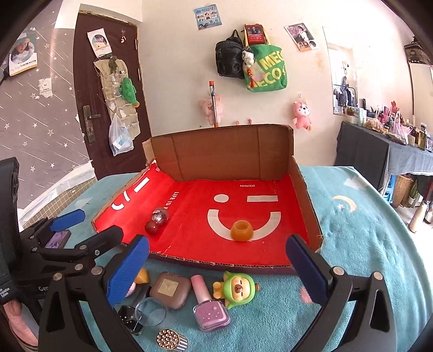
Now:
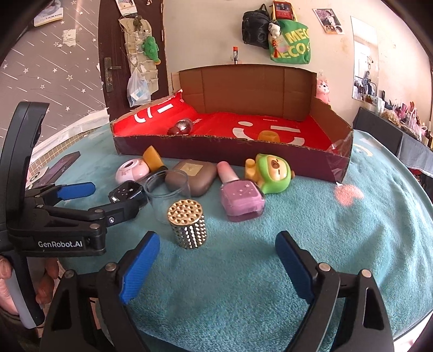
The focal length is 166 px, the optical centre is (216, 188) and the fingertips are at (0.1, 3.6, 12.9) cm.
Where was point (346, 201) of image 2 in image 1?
[310, 298]
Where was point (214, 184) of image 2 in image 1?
[190, 296]
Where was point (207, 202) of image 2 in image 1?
[186, 313]
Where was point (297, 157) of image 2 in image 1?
[263, 271]
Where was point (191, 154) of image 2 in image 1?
[168, 261]
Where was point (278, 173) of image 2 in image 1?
[241, 295]
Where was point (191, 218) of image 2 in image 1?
[173, 344]
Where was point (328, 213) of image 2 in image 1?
[289, 315]
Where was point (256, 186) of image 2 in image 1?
[222, 306]
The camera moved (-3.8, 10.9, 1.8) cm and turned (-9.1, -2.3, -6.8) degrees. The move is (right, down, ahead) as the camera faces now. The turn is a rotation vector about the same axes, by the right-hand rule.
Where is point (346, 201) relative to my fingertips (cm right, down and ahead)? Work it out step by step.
Same point in image 1: (310, 298)
Lens distortion: too large to triangulate
Depth by eye ≈ 14.3 cm
Right of the camera ≈ 14.4 cm
Down from the camera ≈ 1.5 cm
Offset = (right, down, depth) - fingertips = (14.4, 1.5, 14.3) - (0.1, 3.6, 12.9) = (14.3, -2.1, 1.4) cm
Between the fingers? no
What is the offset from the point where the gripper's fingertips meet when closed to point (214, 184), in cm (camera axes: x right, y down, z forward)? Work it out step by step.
Same point in image 1: (190, 296)
Lens distortion: too large to triangulate
Depth by eye ≈ 18.0 cm
Right of the camera = (x - centre x) * depth / focal length = (214 - 216) * 18.0 / 166 = -0.2 cm
Down from the camera = (y - centre y) * depth / focal length = (184 - 188) * 18.0 / 166 = -0.4 cm
Offset = (right, down, depth) - fingertips = (-0.2, -0.4, 18.0) - (0.1, 3.6, 12.9) = (-0.3, -4.0, 5.1) cm
Between the fingers? no
